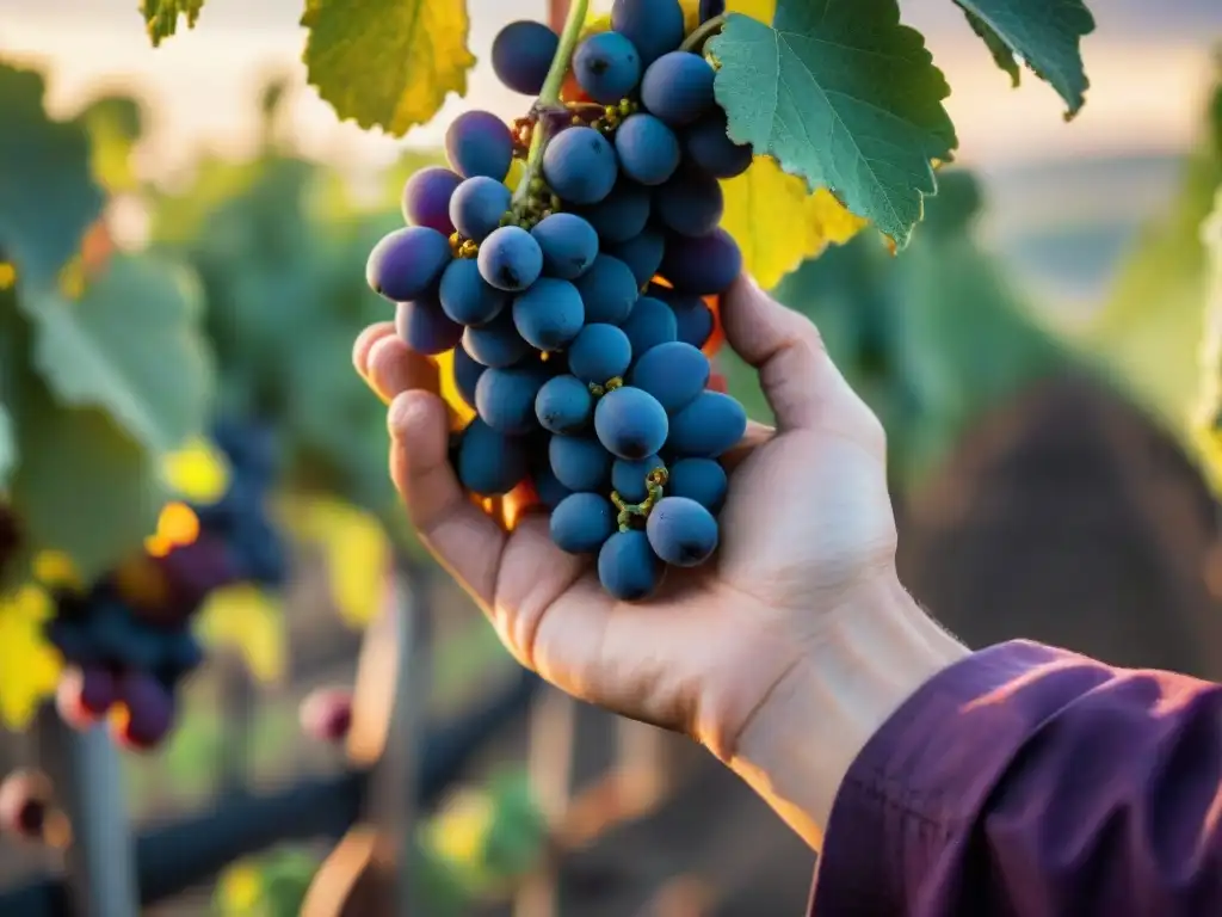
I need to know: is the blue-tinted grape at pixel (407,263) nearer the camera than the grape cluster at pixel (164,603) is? Yes.
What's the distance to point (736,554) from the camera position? 20.7 inches.
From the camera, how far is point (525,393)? 19.4 inches.
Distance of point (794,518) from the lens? 20.7 inches.
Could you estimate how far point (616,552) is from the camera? 19.4 inches.
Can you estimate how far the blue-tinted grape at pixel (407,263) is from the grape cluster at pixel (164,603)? 15.4 inches.
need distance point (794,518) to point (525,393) 3.3 inches.
